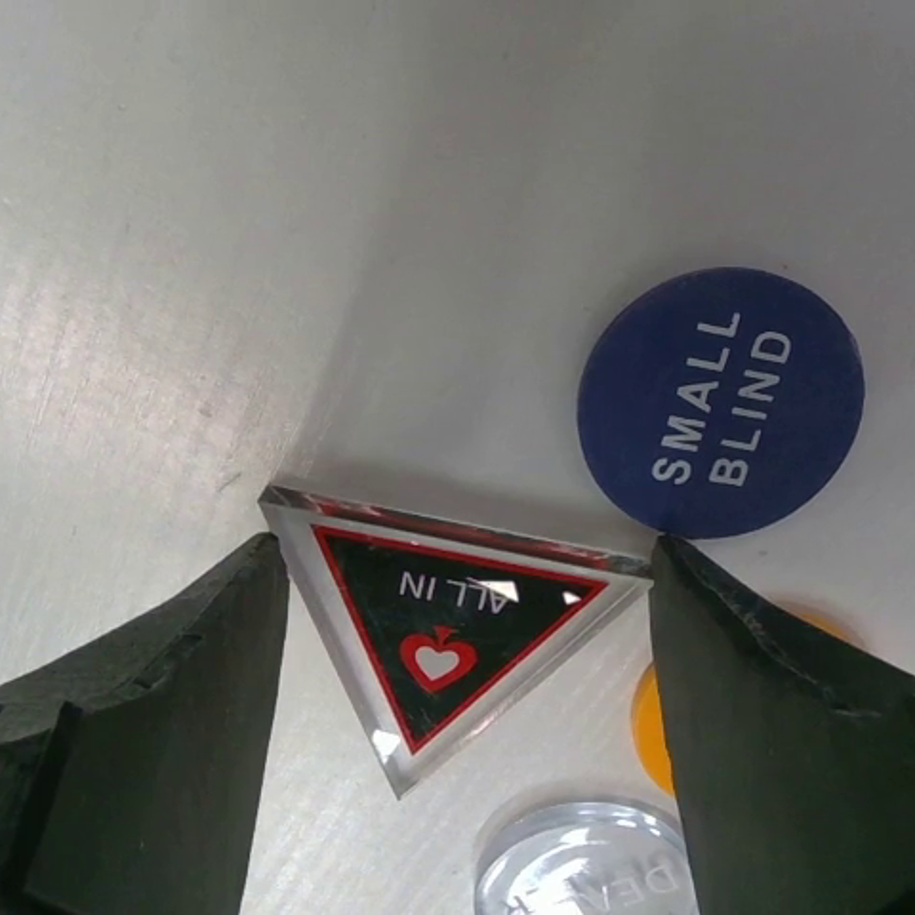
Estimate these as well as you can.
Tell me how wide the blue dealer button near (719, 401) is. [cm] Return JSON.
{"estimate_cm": 5}
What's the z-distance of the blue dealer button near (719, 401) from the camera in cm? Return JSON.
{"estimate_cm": 14}
